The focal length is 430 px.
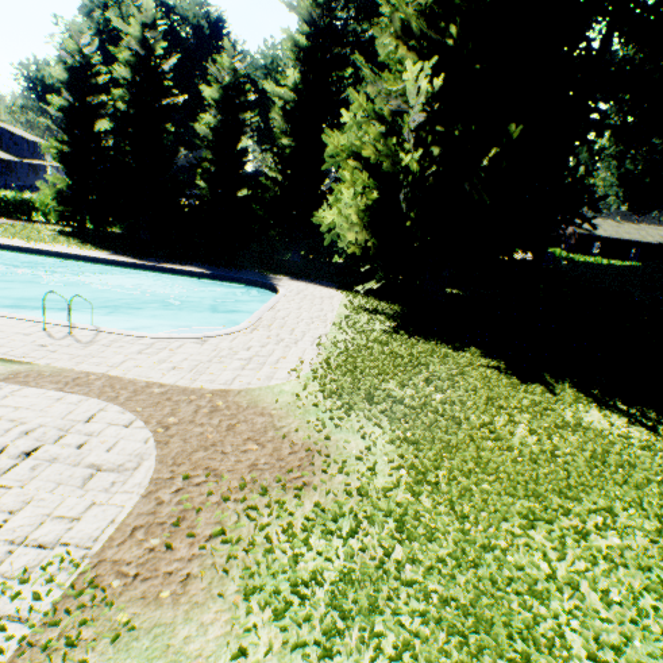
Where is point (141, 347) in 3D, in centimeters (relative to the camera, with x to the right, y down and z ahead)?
(-463, 40, 1062)

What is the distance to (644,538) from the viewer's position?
6.05 metres

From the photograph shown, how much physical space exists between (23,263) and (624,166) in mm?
52675

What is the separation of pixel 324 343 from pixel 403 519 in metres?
7.22

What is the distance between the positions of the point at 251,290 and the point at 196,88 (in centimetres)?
3435

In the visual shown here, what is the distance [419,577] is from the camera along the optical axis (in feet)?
16.2

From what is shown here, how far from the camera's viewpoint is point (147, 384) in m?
8.79

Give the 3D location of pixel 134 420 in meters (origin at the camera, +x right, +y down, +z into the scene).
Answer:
(-3.33, 1.51, 7.40)

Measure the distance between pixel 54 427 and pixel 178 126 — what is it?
47.1 metres

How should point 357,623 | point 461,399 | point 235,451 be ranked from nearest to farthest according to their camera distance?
point 357,623, point 235,451, point 461,399

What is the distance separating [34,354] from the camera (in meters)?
9.49

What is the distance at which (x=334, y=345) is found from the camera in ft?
41.0

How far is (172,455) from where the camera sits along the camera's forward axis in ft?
21.6

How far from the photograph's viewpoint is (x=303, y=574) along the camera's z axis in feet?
15.5

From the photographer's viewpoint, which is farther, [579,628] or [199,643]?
[579,628]

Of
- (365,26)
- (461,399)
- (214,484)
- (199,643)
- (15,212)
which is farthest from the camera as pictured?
(15,212)

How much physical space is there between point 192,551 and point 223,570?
0.47m

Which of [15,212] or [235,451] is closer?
[235,451]

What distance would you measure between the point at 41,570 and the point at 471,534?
490 centimetres

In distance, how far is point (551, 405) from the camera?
10.2 metres

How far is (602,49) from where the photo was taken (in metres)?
14.3

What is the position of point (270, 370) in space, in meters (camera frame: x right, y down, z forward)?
(-1.42, 0.92, 10.21)
